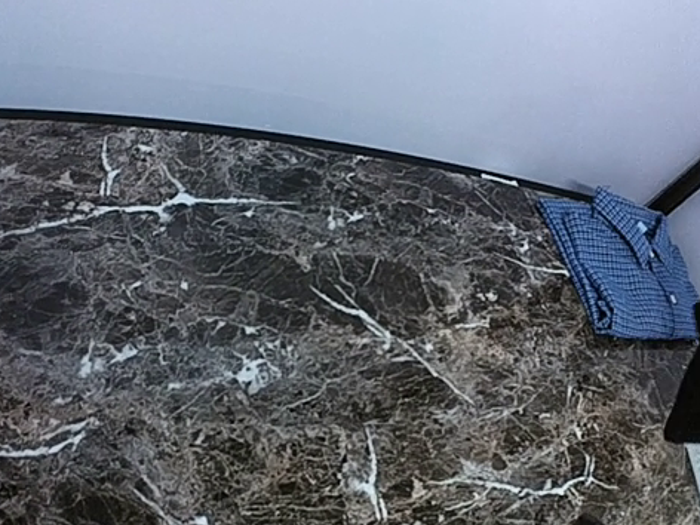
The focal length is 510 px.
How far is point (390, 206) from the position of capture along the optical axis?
51.3 centimetres

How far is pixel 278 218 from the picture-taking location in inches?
17.46

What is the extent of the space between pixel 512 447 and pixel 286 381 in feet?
0.680

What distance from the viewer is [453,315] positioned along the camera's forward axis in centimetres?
46.4

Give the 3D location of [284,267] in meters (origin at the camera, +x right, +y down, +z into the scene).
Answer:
(-0.054, 0.004, 0.417)

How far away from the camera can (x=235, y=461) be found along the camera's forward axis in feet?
1.026

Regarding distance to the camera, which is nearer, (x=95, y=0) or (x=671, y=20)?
(x=95, y=0)

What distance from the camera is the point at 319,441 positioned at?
346 mm

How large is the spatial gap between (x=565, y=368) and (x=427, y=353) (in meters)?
0.173

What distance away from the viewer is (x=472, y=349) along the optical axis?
0.452 m

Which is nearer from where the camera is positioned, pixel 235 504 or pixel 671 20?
pixel 235 504

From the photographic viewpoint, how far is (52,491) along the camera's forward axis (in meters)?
0.252

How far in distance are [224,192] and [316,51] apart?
16.2 centimetres

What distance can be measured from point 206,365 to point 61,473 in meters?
0.127

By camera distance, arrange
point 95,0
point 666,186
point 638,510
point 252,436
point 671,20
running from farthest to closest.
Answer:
1. point 666,186
2. point 671,20
3. point 638,510
4. point 95,0
5. point 252,436

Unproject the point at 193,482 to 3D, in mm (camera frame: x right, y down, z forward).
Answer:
(-100, 140, 294)

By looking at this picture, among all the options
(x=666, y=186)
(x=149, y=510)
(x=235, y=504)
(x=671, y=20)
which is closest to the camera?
(x=149, y=510)

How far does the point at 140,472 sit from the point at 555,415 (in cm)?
37.1

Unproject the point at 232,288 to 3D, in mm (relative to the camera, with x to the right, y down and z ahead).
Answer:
(-91, 20, 387)

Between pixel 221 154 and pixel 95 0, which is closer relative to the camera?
pixel 95 0

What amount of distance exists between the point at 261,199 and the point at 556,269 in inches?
14.01

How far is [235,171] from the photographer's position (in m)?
0.454

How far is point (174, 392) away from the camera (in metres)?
0.323
